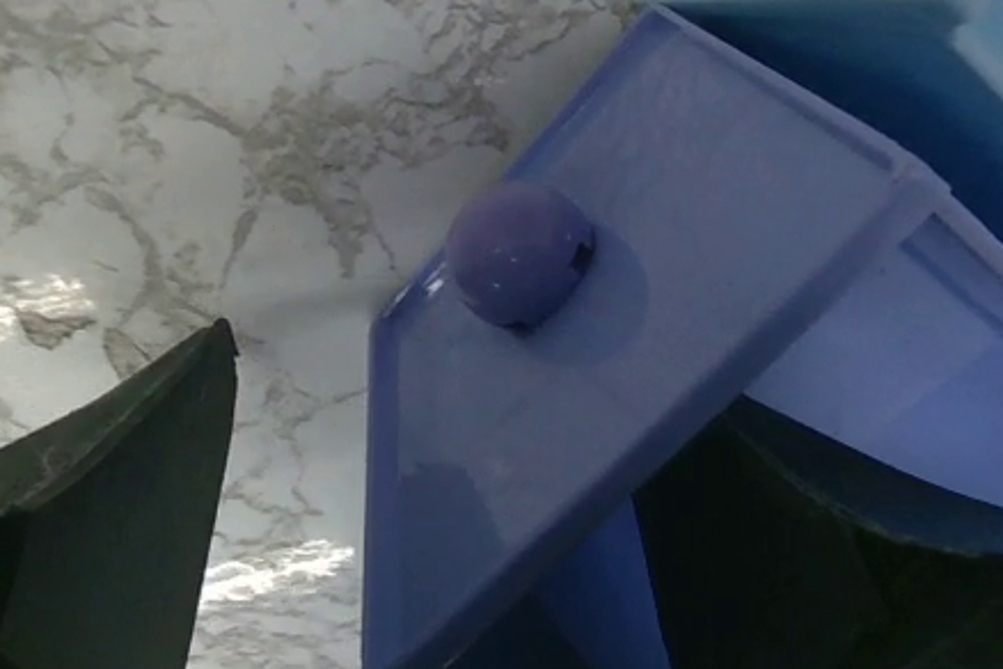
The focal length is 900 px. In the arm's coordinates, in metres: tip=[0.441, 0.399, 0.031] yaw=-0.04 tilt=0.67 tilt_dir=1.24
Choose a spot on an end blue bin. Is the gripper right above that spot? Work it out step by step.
End blue bin: at (782, 260)
Going straight down, the gripper lands at: (421, 351)
Offset right in the image ≈ 0.019 m
Offset up in the image ≈ 0.032 m
Image right, in the arm's axes = (cos(yaw), sin(yaw)) = (cos(-0.04), sin(-0.04)) = (0.999, -0.040)
Image up, in the arm's axes = (-sin(yaw), cos(yaw)) = (0.040, 0.999)
Move = offset right × image right + offset up × image up = 0.019 × (0.999, -0.040) + 0.032 × (0.040, 0.999) = (0.020, 0.031) m
Target = tip + move = (0.441, 0.399) + (0.020, 0.031) = (0.461, 0.430) m
Length of the move = √(0.020² + 0.031²) = 0.037 m
Lined up (within 0.02 m)? 0.037 ≥ 0.02, so no
